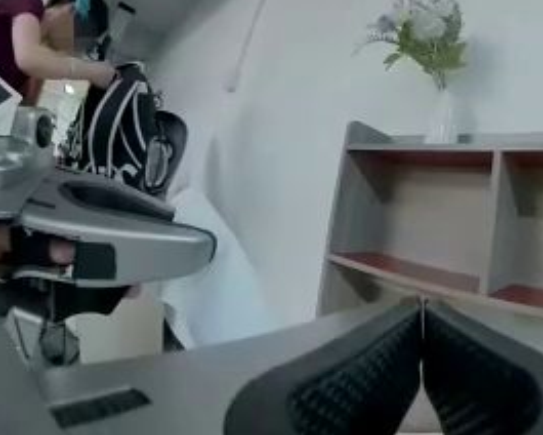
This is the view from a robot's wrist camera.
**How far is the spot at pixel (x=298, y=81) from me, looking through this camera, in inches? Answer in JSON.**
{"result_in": 41.9}

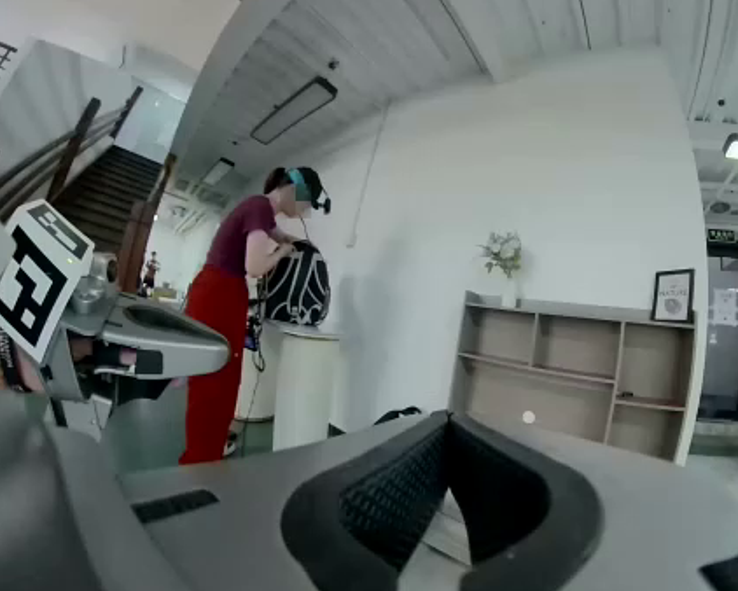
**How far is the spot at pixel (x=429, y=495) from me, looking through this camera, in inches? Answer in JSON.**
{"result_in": 3.3}

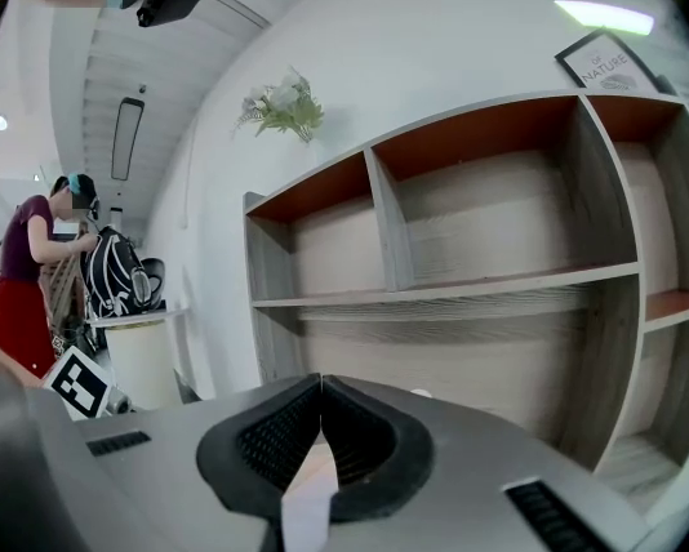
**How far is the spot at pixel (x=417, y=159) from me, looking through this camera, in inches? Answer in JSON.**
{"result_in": 11.9}

